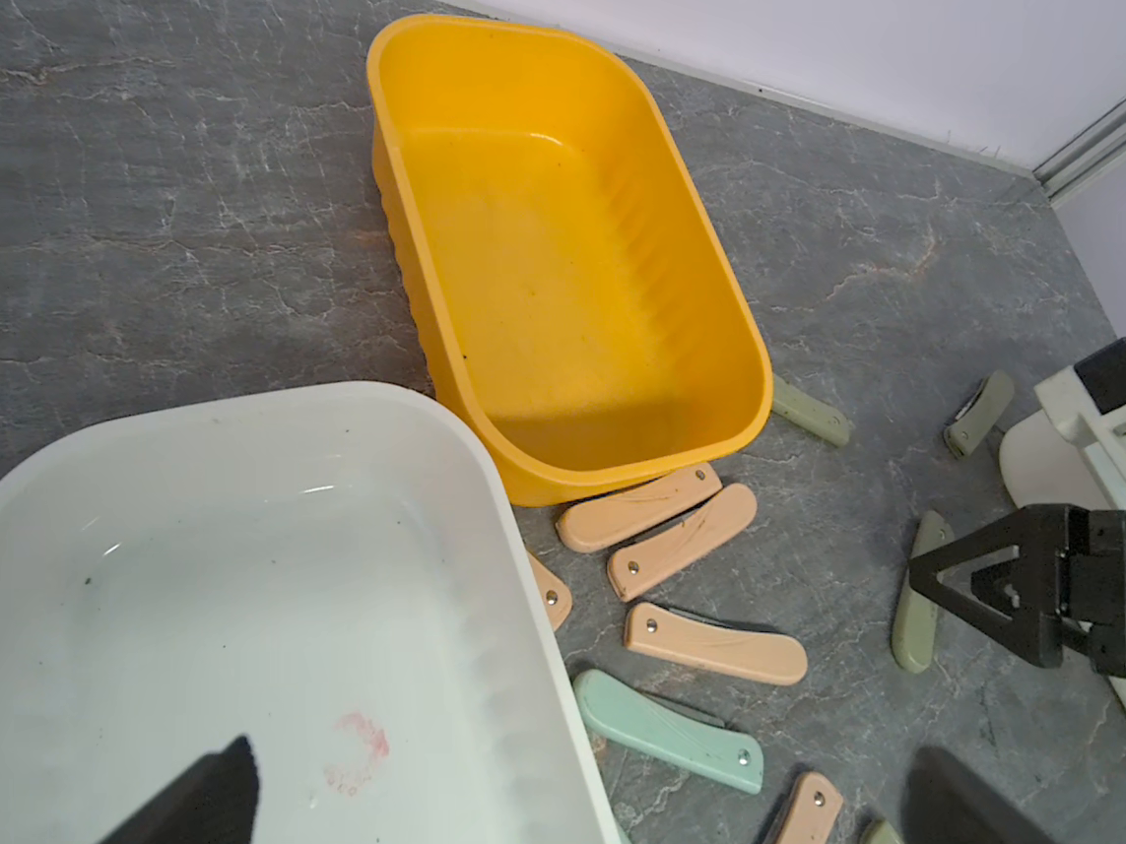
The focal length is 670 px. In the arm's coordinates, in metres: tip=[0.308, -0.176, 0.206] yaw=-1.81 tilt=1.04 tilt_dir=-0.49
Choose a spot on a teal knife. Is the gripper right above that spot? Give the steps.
Teal knife: pixel (625, 716)
Going straight down, the gripper lands at: (355, 807)
Offset right in the picture: about 0.109 m
Offset up in the picture: about 0.034 m
Picture right, in the arm's axes = (cos(yaw), sin(yaw)) = (cos(-1.81), sin(-1.81)) = (-0.237, -0.972)
Picture up, in the arm's axes = (-sin(yaw), cos(yaw)) = (0.972, -0.237)
Move = offset right * picture right + offset up * picture up = 0.109 * (-0.237, -0.972) + 0.034 * (0.972, -0.237) = (0.007, -0.114) m
Goal = tip + move = (0.308, -0.176) + (0.007, -0.114) = (0.315, -0.290) m
Length of the move = sqrt(0.007^2 + (-0.114)^2) = 0.114 m
Lined up (within 0.02 m)? 0.114 >= 0.02, so no
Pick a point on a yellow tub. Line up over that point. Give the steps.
Yellow tub: pixel (598, 363)
Going straight down, the gripper lands at: (355, 807)
Offset right in the picture: about 0.100 m
Offset up in the picture: about 0.203 m
Picture right, in the arm's axes = (cos(yaw), sin(yaw)) = (cos(-1.81), sin(-1.81)) = (-0.237, -0.972)
Picture up, in the arm's axes = (-sin(yaw), cos(yaw)) = (0.972, -0.237)
Move = offset right * picture right + offset up * picture up = 0.100 * (-0.237, -0.972) + 0.203 * (0.972, -0.237) = (0.174, -0.145) m
Goal = tip + move = (0.308, -0.176) + (0.174, -0.145) = (0.482, -0.321) m
Length of the move = sqrt(0.174^2 + (-0.145)^2) = 0.226 m
Already lined up (within 0.02 m)? 0.226 >= 0.02, so no
